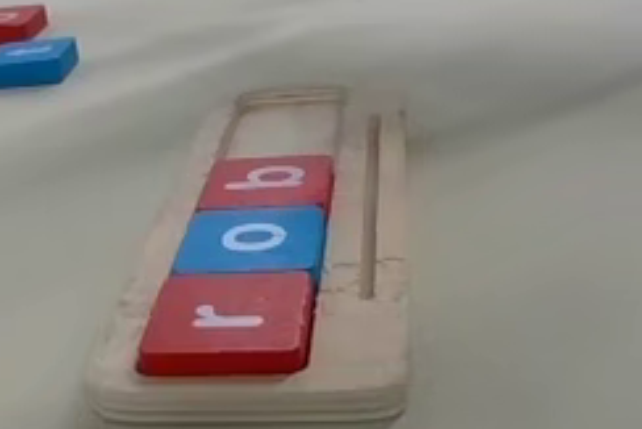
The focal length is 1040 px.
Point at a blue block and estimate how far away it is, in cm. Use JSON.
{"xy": [248, 240], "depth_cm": 22.3}
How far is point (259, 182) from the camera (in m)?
0.249
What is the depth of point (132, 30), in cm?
41.9
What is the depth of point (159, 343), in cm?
19.1
